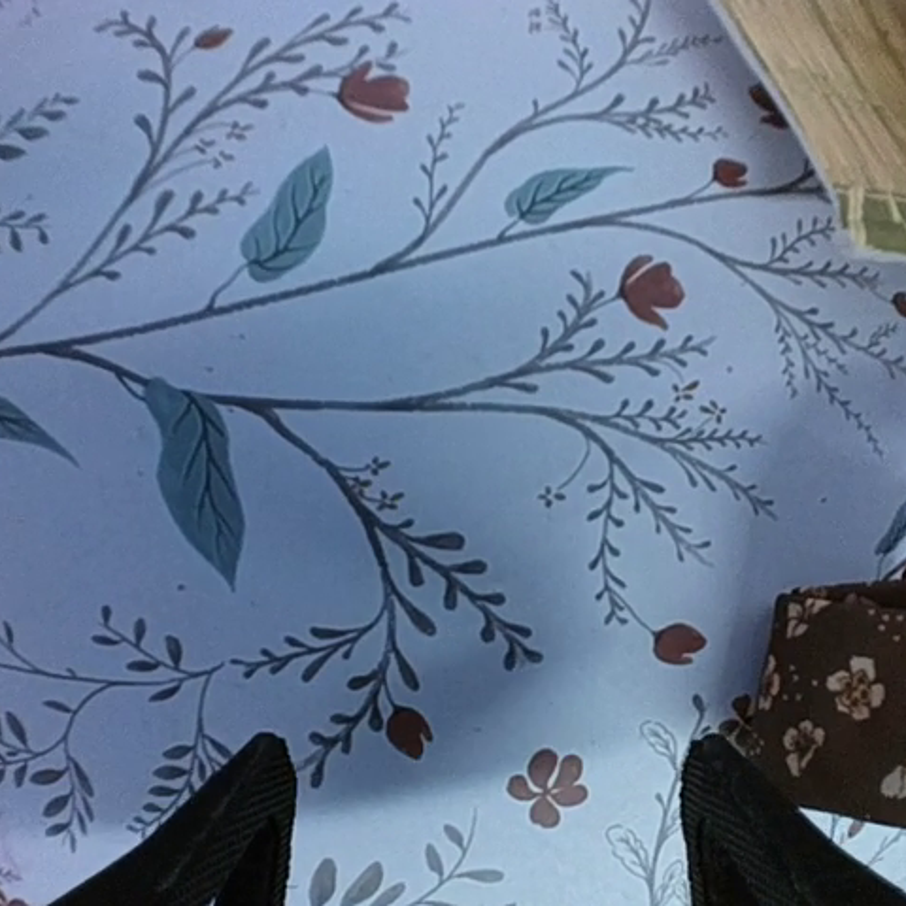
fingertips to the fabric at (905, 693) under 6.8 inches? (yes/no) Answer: yes
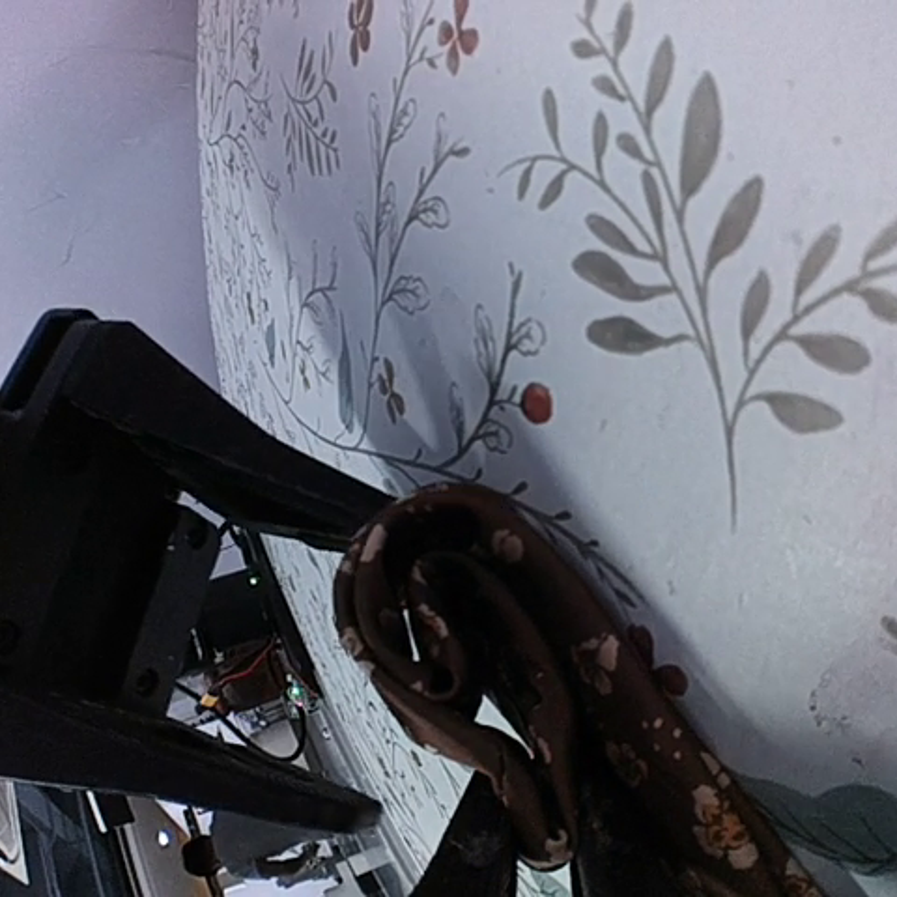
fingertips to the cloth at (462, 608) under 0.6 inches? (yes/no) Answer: no
